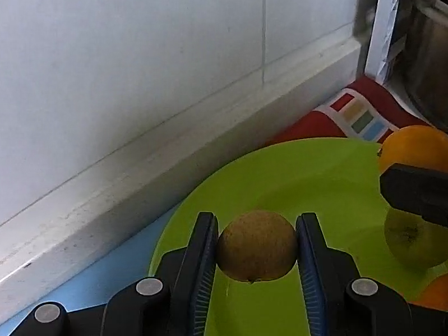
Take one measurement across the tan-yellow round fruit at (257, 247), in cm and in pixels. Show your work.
Real span ≈ 2.4 cm
Endpoints: (257, 210), (257, 281)
Span in the image = 281 - 210 = 71 px
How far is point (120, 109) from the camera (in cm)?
17.3
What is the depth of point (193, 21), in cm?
18.2
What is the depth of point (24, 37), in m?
0.116
